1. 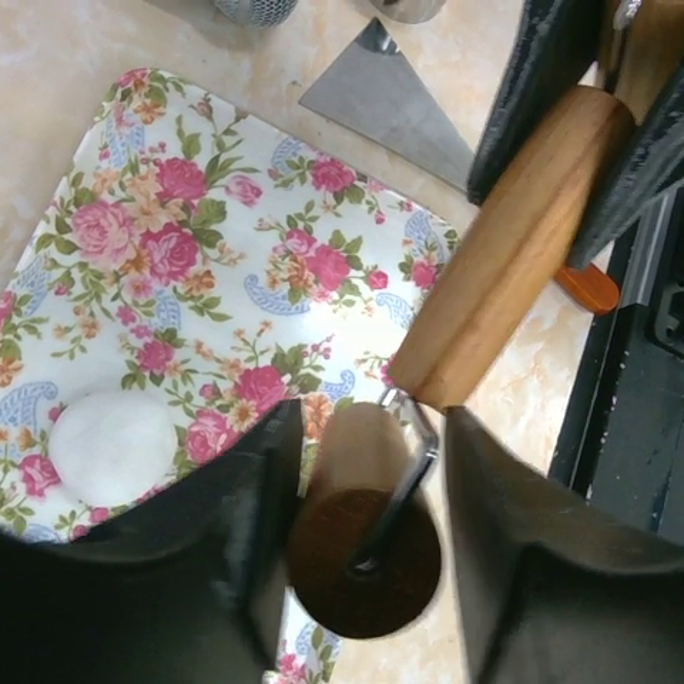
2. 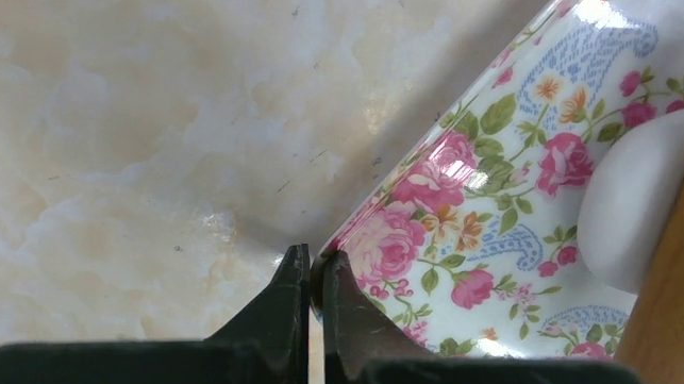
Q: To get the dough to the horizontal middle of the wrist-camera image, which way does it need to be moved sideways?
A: left
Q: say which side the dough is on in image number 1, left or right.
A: left
